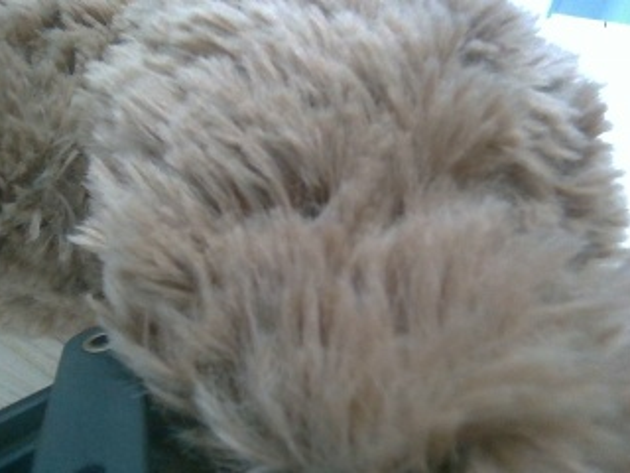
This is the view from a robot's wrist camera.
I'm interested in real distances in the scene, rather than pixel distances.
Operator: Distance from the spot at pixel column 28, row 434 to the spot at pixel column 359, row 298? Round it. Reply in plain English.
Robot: distance from the spot at pixel column 359, row 298 to the spot at pixel column 28, row 434 is roughly 6 cm
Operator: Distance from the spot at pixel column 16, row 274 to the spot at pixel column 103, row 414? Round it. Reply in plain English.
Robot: distance from the spot at pixel column 103, row 414 to the spot at pixel column 16, row 274 is roughly 9 cm
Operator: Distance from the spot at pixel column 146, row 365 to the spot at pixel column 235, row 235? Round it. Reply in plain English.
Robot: distance from the spot at pixel column 235, row 235 to the spot at pixel column 146, row 365 is roughly 3 cm
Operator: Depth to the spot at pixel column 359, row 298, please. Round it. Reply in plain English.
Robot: The camera is separated from the spot at pixel column 359, row 298 by 7 cm.
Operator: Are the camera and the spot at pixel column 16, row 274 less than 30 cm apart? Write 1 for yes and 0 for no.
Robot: 1
